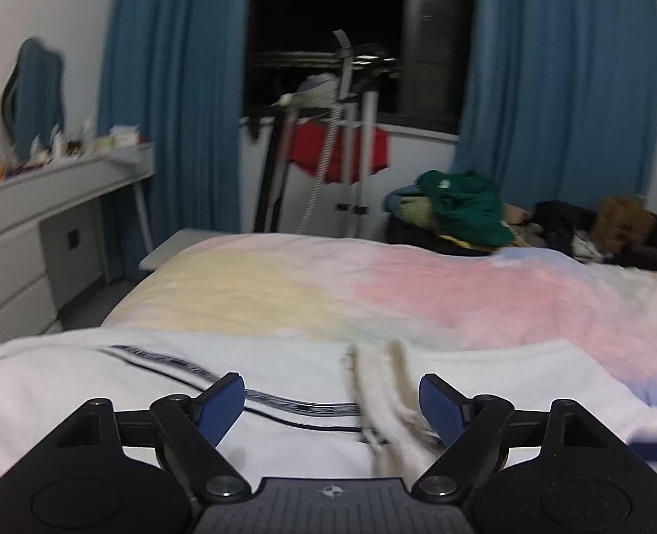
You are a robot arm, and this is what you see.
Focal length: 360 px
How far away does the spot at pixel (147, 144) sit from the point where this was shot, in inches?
Roughly 63.7 inches from the viewpoint.
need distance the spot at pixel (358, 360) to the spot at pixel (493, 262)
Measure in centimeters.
approx 48.0 centimeters
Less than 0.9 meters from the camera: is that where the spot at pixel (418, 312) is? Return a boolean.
true
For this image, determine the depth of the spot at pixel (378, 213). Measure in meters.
1.895 meters, roughly.
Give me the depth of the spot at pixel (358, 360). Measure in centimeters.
Around 33.9 centimeters.
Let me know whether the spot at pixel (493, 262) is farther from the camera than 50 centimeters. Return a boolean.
true
